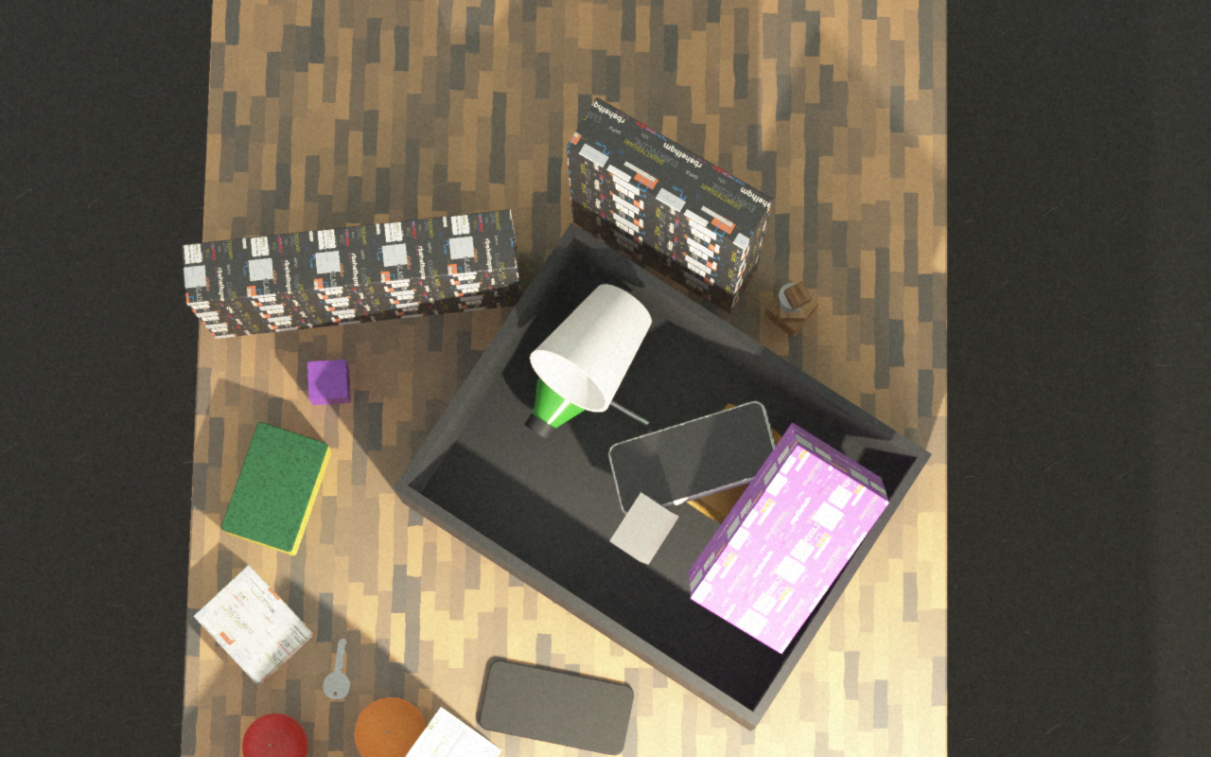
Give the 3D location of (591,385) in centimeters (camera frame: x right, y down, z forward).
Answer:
(-1.3, 0.7, 267.6)

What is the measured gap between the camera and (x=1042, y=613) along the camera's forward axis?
3615mm

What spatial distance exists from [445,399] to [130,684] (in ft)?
3.327

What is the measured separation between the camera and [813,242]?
2.796 metres

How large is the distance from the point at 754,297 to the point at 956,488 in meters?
0.931

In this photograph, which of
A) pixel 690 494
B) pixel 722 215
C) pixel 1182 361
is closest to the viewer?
pixel 722 215

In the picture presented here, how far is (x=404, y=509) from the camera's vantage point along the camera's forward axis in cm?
275.8

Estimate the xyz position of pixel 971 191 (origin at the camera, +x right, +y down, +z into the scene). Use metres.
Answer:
(0.474, -0.242, 3.702)

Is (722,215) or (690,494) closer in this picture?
(722,215)

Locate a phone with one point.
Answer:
(693, 457)

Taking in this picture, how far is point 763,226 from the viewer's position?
8.397 feet

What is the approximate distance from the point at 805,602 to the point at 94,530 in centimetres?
134.5

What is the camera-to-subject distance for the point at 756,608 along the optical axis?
2.585m

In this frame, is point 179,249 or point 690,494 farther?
point 179,249

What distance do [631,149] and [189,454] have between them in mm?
1325

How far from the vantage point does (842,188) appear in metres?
2.805

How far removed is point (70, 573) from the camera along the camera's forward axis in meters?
3.631

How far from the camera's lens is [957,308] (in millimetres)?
3677
